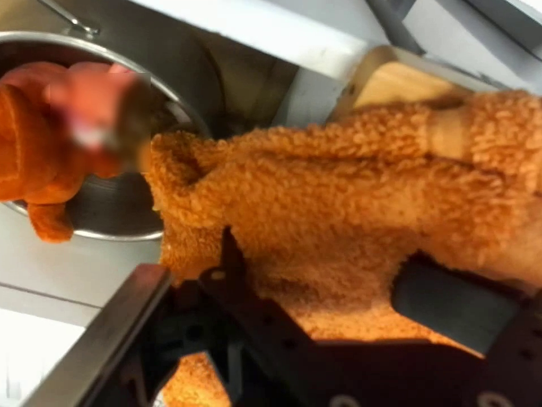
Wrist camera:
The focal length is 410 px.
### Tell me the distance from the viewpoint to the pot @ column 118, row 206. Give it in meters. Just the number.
0.215

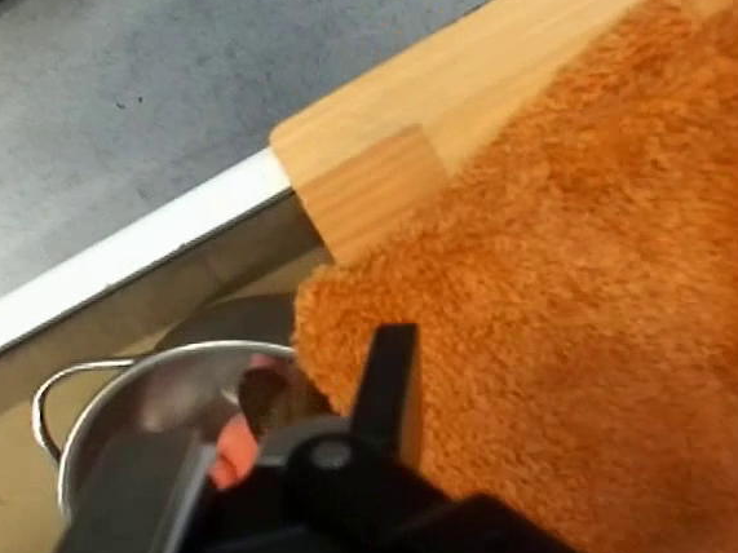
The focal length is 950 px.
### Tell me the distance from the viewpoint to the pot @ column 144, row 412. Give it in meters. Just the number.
0.329

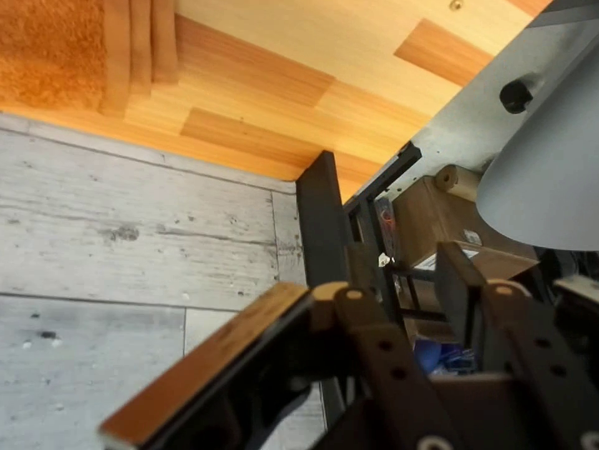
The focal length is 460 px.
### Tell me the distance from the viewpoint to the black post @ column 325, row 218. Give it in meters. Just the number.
0.326

